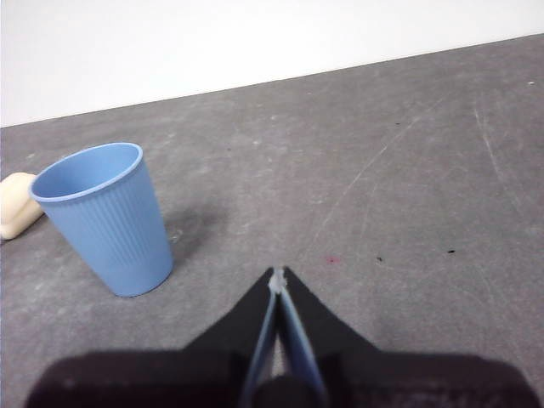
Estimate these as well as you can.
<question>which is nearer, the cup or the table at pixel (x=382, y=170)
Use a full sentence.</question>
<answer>Between the cup and the table, the lens is nearest to the cup.</answer>
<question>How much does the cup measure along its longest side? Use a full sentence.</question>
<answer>Measured end to end, the cup is approximately 120 millimeters.</answer>
